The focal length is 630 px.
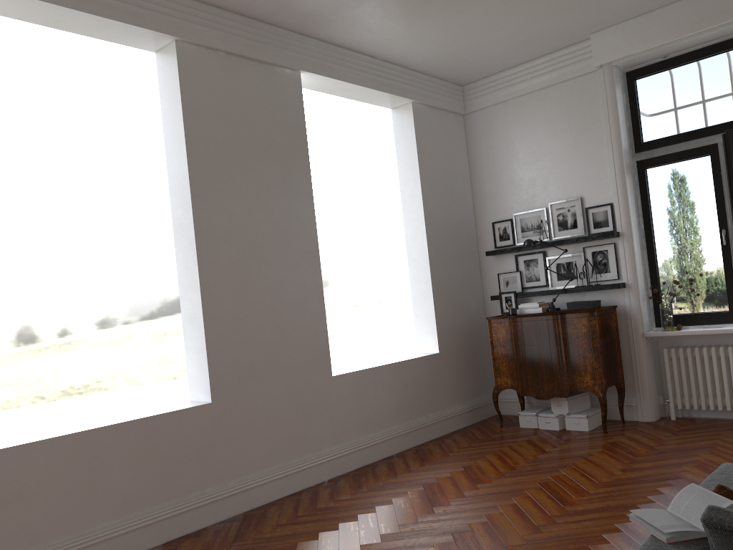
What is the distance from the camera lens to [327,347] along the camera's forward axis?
571 centimetres

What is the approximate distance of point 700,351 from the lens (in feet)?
20.5

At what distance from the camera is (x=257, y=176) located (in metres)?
5.30

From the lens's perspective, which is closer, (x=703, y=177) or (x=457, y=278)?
(x=703, y=177)

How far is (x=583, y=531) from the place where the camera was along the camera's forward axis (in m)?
3.81

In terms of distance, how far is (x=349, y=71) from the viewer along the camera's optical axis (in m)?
6.20

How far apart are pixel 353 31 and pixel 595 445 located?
4.37m

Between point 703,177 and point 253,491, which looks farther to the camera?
point 703,177

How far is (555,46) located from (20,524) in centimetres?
641

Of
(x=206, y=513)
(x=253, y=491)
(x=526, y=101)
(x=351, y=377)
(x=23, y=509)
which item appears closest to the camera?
(x=23, y=509)

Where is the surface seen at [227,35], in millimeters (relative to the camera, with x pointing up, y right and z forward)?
(2055, -1124, 5148)

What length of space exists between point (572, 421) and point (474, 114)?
3726 millimetres

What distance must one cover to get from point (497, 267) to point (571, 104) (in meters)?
1.98

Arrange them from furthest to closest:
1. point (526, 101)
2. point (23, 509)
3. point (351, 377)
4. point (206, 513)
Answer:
point (526, 101) > point (351, 377) > point (206, 513) > point (23, 509)

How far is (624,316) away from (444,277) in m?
1.93

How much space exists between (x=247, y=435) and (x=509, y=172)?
431 cm

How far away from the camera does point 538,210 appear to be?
7101 millimetres

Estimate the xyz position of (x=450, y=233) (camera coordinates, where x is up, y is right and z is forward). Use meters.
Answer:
(0.64, 0.97, 7.30)

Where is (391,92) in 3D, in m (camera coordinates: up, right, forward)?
(2.07, 0.26, 6.67)

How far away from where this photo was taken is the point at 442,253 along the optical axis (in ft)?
23.5

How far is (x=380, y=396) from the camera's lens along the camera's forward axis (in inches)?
243

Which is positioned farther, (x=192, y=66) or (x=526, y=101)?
(x=526, y=101)

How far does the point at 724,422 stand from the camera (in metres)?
6.09
